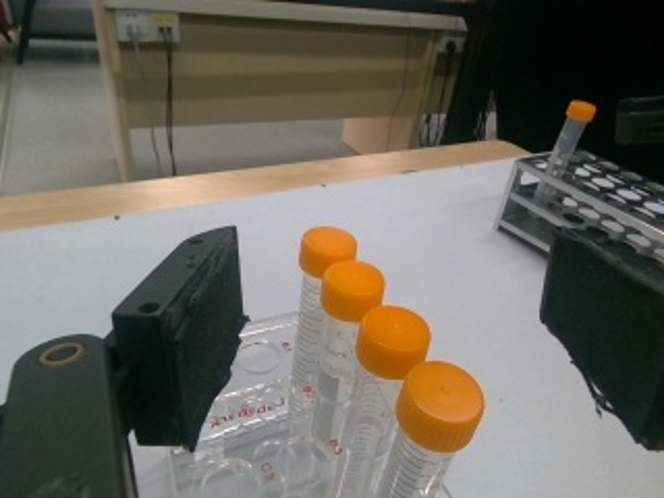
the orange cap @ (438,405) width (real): 2cm
